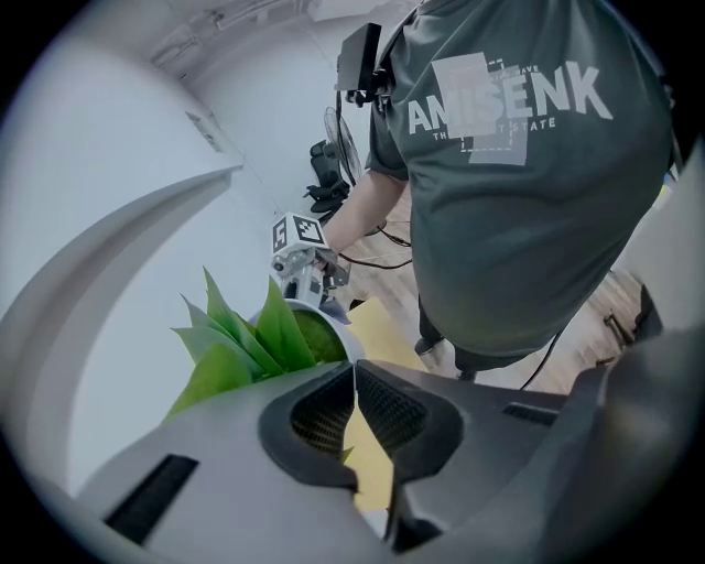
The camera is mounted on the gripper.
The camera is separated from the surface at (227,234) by 99.9cm.
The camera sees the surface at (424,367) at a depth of 41.9cm.
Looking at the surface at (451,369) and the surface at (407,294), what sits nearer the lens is the surface at (451,369).
